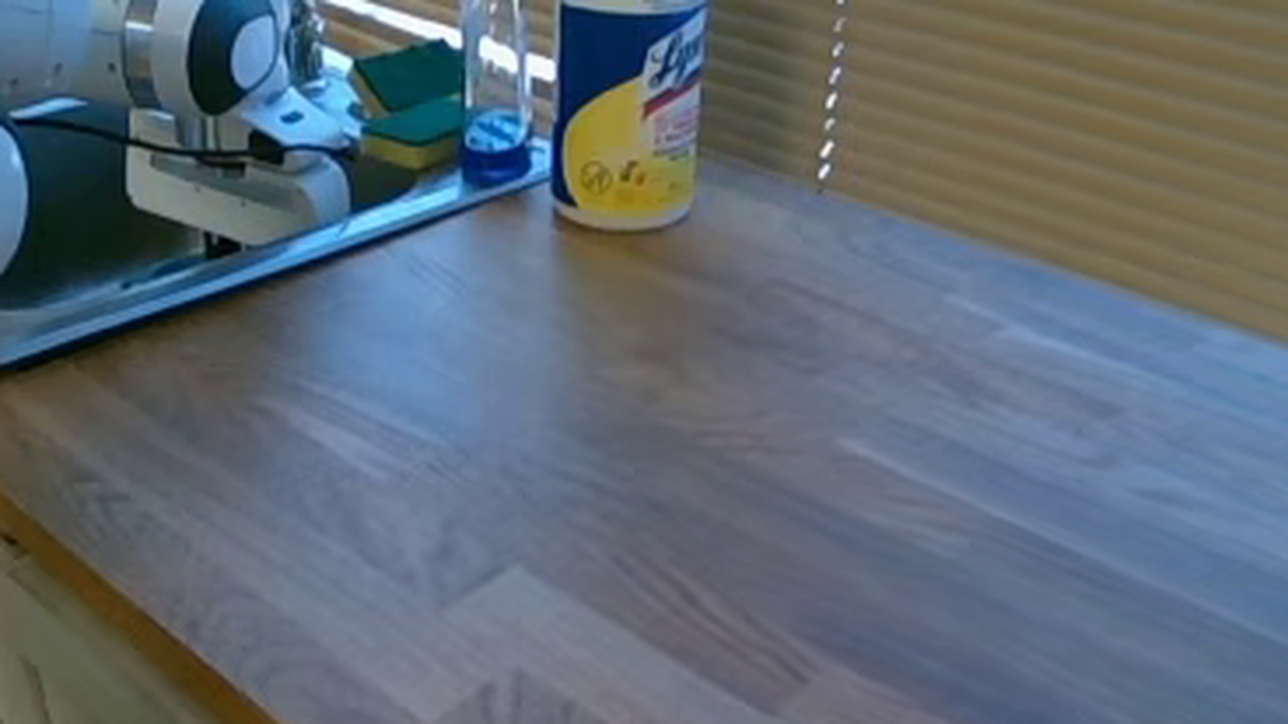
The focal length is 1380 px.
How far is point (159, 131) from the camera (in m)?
1.066
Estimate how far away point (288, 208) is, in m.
1.032
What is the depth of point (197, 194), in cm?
107.3
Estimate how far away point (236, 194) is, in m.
1.051
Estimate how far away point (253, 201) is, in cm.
104.5
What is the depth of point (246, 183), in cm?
104.4
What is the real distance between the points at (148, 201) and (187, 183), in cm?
5.0
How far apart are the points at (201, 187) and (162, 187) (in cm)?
4.2
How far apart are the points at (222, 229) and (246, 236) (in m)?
0.025
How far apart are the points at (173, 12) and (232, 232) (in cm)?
22.5
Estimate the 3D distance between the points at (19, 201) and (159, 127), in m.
0.510
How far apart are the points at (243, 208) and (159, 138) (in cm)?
9.0
